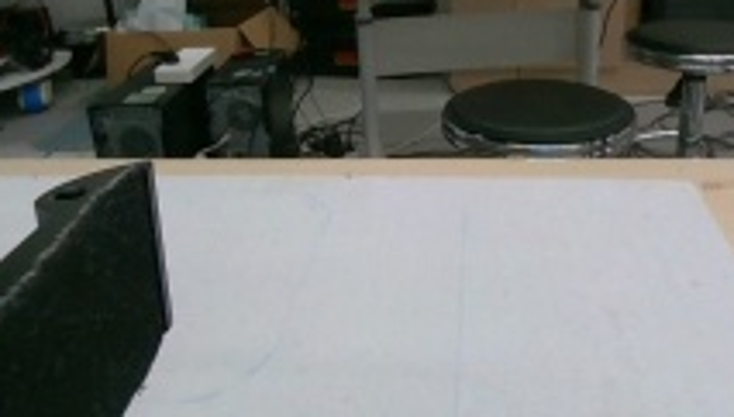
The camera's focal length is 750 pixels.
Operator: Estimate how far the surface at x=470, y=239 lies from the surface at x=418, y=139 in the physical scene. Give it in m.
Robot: I get 1.935 meters.
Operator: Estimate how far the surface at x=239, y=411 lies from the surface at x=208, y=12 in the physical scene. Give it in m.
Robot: I get 2.758 meters.
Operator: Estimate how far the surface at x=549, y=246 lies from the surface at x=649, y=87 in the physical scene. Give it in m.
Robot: I get 2.401 meters.
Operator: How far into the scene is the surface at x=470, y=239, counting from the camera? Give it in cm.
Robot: Close to 36.9 centimeters.
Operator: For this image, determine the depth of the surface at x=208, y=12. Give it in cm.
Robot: Estimated at 284.3 centimeters.
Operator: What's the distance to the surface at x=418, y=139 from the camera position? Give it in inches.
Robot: Roughly 90.0 inches from the viewpoint.
